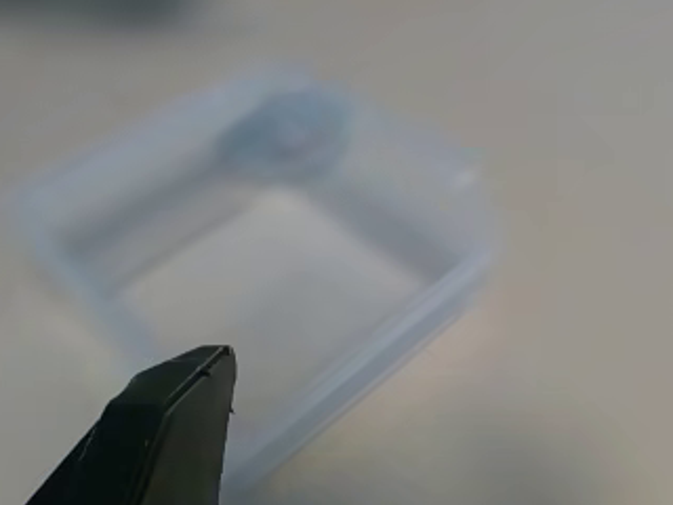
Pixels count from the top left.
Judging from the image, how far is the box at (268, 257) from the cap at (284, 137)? 2.6 inches
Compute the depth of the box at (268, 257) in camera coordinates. 10.9 inches
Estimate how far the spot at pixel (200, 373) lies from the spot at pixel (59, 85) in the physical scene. 11.4 inches
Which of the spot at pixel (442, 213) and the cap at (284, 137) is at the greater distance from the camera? the cap at (284, 137)
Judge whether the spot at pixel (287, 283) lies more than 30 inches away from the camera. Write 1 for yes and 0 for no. 0
